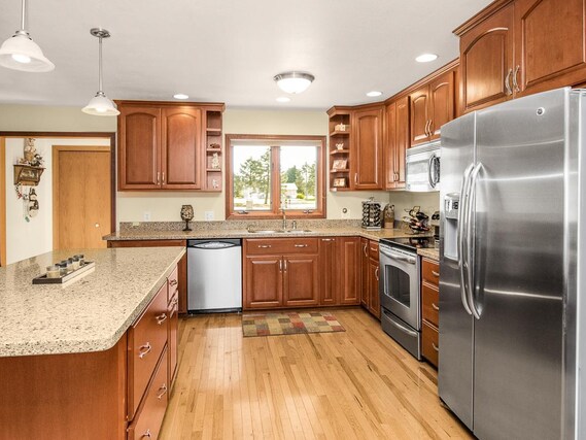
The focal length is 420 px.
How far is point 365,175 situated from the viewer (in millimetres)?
4714

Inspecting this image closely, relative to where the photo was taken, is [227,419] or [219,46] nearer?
[227,419]

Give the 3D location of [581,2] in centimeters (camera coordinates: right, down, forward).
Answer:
(118, -89, 169)

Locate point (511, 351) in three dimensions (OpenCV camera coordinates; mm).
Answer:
(950, 573, 1810)

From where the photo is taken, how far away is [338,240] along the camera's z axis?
4.58m

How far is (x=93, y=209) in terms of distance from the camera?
6.21 metres

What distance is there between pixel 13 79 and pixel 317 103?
9.56 feet

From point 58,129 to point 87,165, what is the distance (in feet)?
4.89

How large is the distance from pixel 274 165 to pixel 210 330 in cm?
215

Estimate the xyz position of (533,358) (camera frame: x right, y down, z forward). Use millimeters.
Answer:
(979, 560, 1690)

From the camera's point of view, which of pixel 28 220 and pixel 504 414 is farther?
pixel 28 220

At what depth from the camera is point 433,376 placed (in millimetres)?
2888

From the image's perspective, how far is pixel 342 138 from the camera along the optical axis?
5086 millimetres

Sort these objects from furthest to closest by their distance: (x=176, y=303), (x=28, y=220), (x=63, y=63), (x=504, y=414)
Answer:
(x=28, y=220), (x=63, y=63), (x=176, y=303), (x=504, y=414)

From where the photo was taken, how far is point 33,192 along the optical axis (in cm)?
583

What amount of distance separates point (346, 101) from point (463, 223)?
2.85 m

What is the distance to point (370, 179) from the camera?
470 centimetres

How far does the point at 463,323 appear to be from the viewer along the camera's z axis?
85.4 inches

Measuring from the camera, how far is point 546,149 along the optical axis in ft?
5.38

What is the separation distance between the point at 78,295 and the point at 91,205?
512 cm

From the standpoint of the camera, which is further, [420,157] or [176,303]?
[420,157]

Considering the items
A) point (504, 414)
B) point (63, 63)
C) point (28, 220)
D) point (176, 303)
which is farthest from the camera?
point (28, 220)

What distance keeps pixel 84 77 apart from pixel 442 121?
10.1ft
